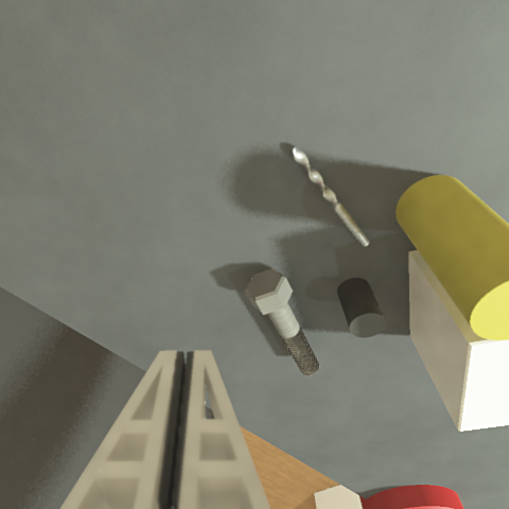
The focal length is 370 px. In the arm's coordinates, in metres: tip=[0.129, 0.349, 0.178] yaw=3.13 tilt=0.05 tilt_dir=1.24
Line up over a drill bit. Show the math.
Drill bit: at (331, 197)
Spot straight below the gripper: (204, 202)
Gap right in the picture ≈ 0.054 m
Gap up in the picture ≈ 0.005 m
Picture right, in the arm's axes = (cos(yaw), sin(yaw)) = (cos(3.13), sin(3.13)) = (-1.000, 0.012)
Picture up, in the arm's axes = (-sin(yaw), cos(yaw)) = (-0.012, -1.000)
Move = gap right × picture right + gap up × picture up = 0.054 × (-1.000, 0.012) + 0.005 × (-0.012, -1.000) = (-0.054, -0.004) m
Goal = tip + move = (0.129, 0.349) + (-0.054, -0.004) = (0.075, 0.345) m
Length of the move = √((-0.054)² + (-0.004)²) = 0.054 m
Lined up before the move (within 0.02 m)? 0.054 ≥ 0.02, so no
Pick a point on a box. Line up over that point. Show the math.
Box: at (478, 364)
Spot straight below the gripper: (204, 202)
Gap right in the picture ≈ 0.104 m
Gap up in the picture ≈ -0.037 m
Picture right, in the arm's axes = (cos(yaw), sin(yaw)) = (cos(3.13), sin(3.13)) = (-1.000, 0.012)
Picture up, in the arm's axes = (-sin(yaw), cos(yaw)) = (-0.012, -1.000)
Move = gap right × picture right + gap up × picture up = 0.104 × (-1.000, 0.012) + (-0.037) × (-0.012, -1.000) = (-0.104, 0.038) m
Goal = tip + move = (0.129, 0.349) + (-0.104, 0.038) = (0.025, 0.387) m
Length of the move = √((-0.104)² + 0.038²) = 0.111 m
Lined up before the move (within 0.02 m)? 0.111 ≥ 0.02, so no
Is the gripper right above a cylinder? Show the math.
Cylinder: at (480, 260)
Spot straight below the gripper: (204, 202)
Gap right in the picture ≈ 0.089 m
Gap up in the picture ≈ 0.009 m (measured parallel to the ground, though from here the point appears below the landing spot)
Picture right, in the arm's axes = (cos(yaw), sin(yaw)) = (cos(3.13), sin(3.13)) = (-1.000, 0.012)
Picture up, in the arm's axes = (-sin(yaw), cos(yaw)) = (-0.012, -1.000)
Move = gap right × picture right + gap up × picture up = 0.089 × (-1.000, 0.012) + 0.009 × (-0.012, -1.000) = (-0.089, -0.008) m
Goal = tip + move = (0.129, 0.349) + (-0.089, -0.008) = (0.040, 0.341) m
Length of the move = √((-0.089)² + (-0.008)²) = 0.089 m
Lined up (within 0.02 m)? 0.089 ≥ 0.02, so no
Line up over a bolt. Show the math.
Bolt: at (274, 301)
Spot straight below the gripper: (204, 202)
Gap right in the picture ≈ 0.032 m
Gap up in the picture ≈ -0.042 m
Picture right, in the arm's axes = (cos(yaw), sin(yaw)) = (cos(3.13), sin(3.13)) = (-1.000, 0.012)
Picture up, in the arm's axes = (-sin(yaw), cos(yaw)) = (-0.012, -1.000)
Move = gap right × picture right + gap up × picture up = 0.032 × (-1.000, 0.012) + (-0.042) × (-0.012, -1.000) = (-0.031, 0.042) m
Goal = tip + move = (0.129, 0.349) + (-0.031, 0.042) = (0.098, 0.391) m
Length of the move = √((-0.031)² + 0.042²) = 0.052 m
Lined up before the move (within 0.02 m)? 0.052 ≥ 0.02, so no
